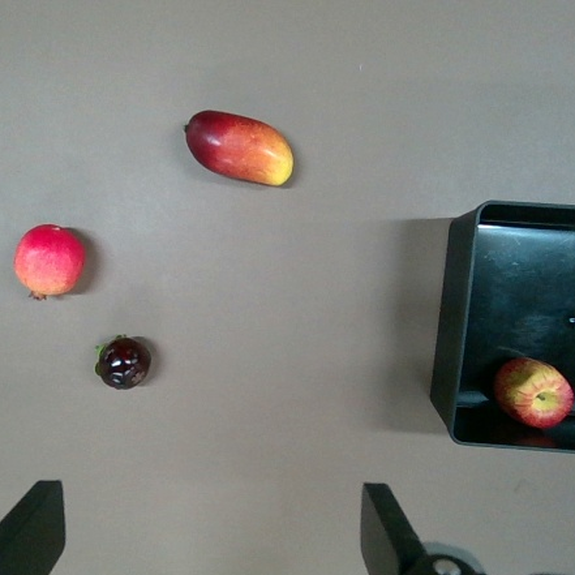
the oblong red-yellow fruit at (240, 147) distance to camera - 52 cm
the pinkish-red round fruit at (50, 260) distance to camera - 55 cm
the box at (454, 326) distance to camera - 52 cm
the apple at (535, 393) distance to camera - 53 cm
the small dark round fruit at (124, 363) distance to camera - 57 cm
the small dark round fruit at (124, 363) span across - 6 cm
